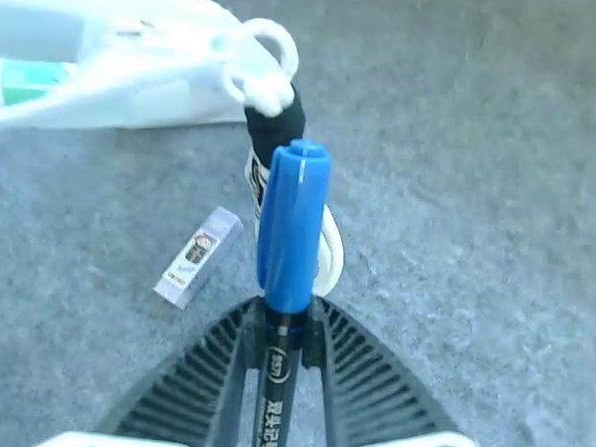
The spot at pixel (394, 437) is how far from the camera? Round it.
3 in.
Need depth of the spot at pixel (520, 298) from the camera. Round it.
9 in.
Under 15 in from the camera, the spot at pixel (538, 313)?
Yes.
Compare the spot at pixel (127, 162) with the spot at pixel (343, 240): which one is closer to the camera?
The spot at pixel (343, 240).
